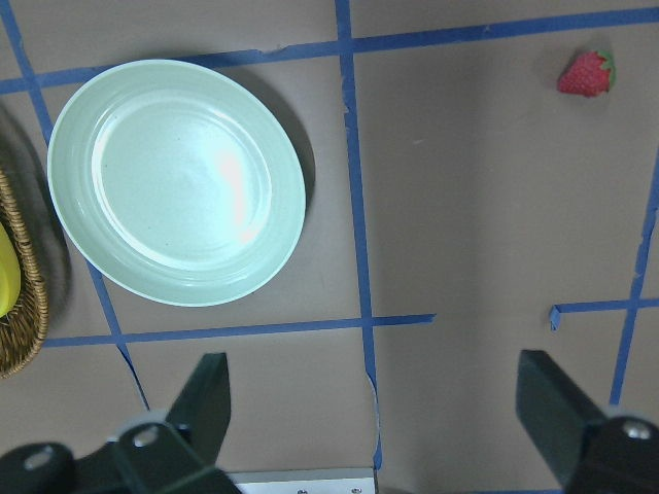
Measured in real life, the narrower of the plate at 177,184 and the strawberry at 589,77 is the strawberry.
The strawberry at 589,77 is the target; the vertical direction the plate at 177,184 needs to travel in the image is up.
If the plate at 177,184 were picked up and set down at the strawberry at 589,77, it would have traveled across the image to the right.
